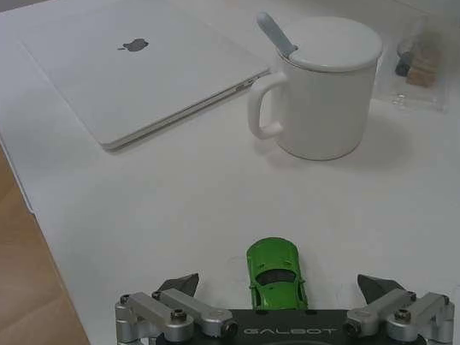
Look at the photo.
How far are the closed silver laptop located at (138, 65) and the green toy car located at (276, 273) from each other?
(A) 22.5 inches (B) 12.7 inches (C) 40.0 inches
B
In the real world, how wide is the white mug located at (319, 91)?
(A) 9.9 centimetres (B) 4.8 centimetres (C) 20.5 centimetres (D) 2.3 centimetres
A
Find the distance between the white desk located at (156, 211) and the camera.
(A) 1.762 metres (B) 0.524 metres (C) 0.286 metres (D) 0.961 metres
C
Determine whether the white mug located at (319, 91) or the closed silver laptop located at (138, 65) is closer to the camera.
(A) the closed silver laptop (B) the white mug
B
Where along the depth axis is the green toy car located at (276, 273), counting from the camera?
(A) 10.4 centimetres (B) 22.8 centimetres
B
